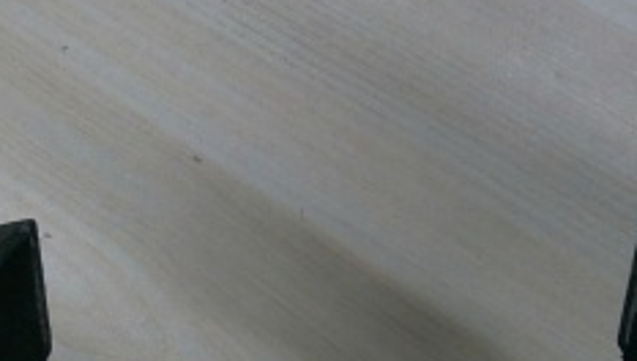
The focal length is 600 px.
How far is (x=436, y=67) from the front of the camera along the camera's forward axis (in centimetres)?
15.2

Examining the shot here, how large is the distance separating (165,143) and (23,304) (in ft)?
0.26

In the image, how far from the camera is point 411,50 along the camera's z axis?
153 millimetres

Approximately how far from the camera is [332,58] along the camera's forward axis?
0.505ft

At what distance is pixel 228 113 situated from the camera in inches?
6.05

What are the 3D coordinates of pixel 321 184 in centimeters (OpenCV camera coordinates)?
(0.0, 0.1, 15.0)

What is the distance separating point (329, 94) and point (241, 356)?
0.07 meters

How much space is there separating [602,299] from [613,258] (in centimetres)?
1.0

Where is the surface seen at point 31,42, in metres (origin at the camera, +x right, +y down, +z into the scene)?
(-0.078, -0.038, 0.158)

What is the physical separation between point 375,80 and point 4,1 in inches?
4.10

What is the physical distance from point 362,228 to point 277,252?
22 mm

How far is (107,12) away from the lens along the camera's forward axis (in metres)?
0.16

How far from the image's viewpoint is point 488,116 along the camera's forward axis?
0.15 metres

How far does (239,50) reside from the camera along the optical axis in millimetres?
155

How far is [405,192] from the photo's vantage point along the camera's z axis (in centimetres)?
14.9

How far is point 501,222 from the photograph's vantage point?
147 millimetres

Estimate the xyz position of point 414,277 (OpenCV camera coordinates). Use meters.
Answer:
(0.023, 0.024, 0.147)

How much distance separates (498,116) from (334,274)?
5.6 centimetres
